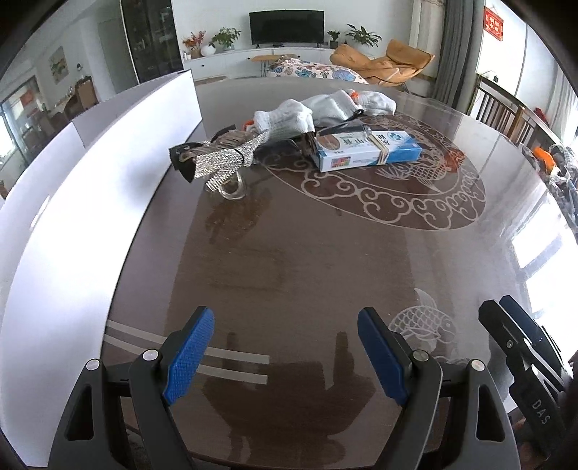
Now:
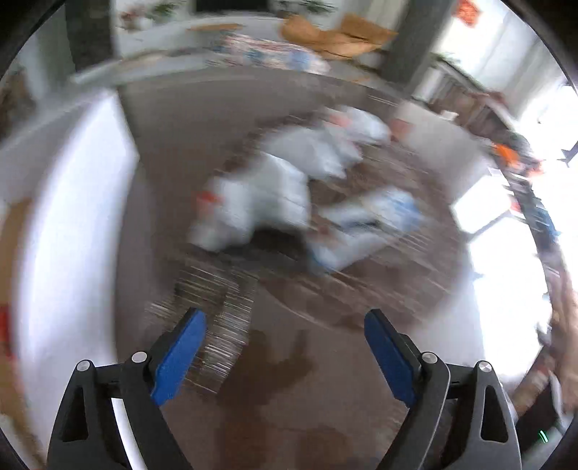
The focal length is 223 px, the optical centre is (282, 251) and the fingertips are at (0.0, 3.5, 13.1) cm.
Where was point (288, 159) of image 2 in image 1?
[303, 103]
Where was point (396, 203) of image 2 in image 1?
[391, 134]
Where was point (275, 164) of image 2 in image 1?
[292, 102]
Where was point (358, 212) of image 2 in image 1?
[353, 132]
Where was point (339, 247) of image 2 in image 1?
[336, 148]
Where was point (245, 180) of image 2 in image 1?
[270, 111]
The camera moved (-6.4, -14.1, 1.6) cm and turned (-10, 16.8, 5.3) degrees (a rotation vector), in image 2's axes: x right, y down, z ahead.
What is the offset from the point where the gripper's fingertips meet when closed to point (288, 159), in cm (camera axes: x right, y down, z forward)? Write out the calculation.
Match in image 1: (303, 103)
Lens distortion: too large to triangulate
Depth by eye ≈ 19.4 cm
Right of the camera ≈ 0.5 cm
Down from the camera ≈ -8.5 cm
Offset = (right, down, depth) - fingertips = (0.5, -8.5, 19.4) - (0.0, 3.5, 13.1) = (0.5, -12.0, 6.3) cm
Would the fingertips close on that exact spot? no
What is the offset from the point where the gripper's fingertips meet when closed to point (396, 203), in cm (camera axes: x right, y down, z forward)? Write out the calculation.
Match in image 1: (391, 134)
Lens distortion: too large to triangulate
Depth by eye ≈ 21.2 cm
Right of the camera ≈ 12.1 cm
Down from the camera ≈ -5.2 cm
Offset = (right, down, depth) - fingertips = (12.1, -5.2, 21.2) - (0.0, 3.5, 13.1) = (12.1, -8.7, 8.1) cm
Would the fingertips close on that exact spot? no
